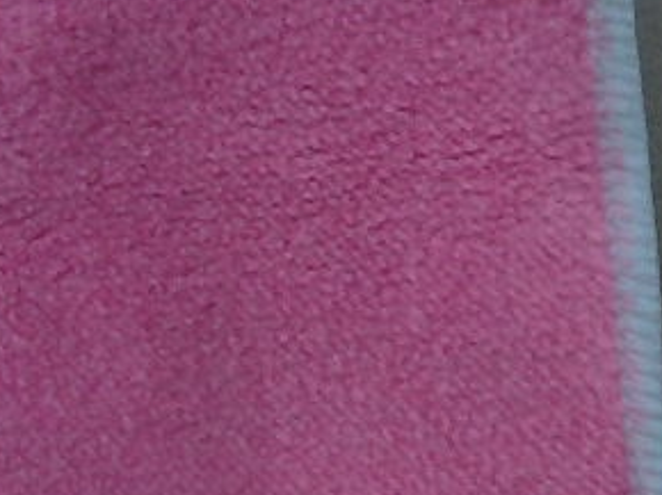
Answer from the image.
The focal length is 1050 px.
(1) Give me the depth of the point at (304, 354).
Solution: 16.4 cm.
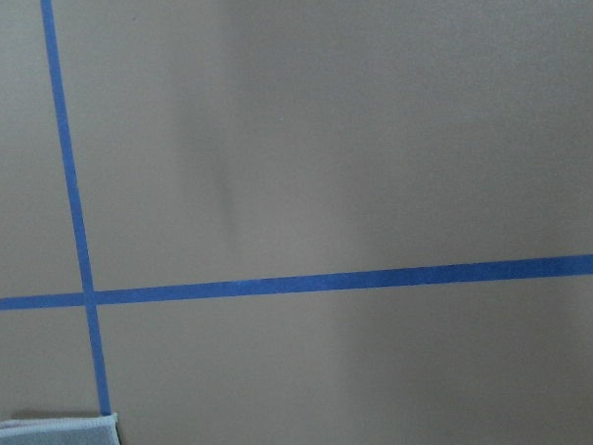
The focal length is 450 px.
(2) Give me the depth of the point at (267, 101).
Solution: 27.9 cm.
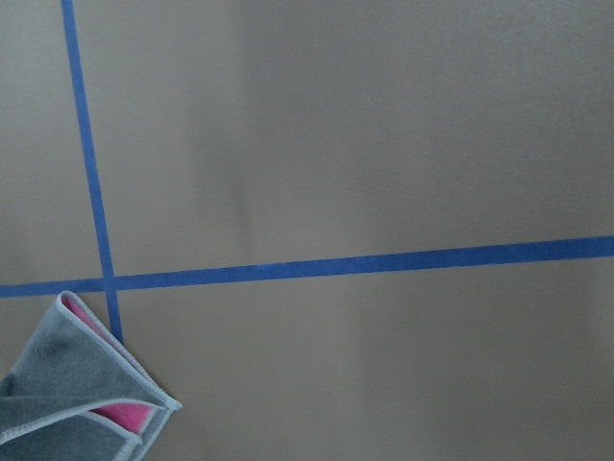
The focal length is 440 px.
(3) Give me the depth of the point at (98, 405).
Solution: 31.8 cm.
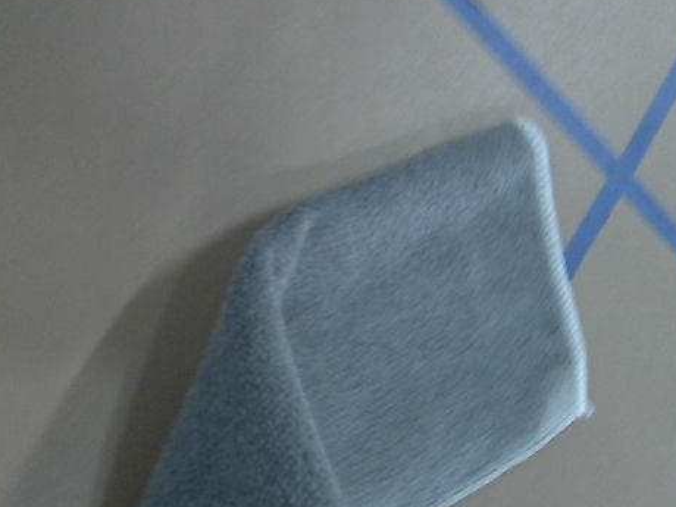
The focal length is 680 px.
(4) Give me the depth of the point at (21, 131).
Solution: 19.9 cm.
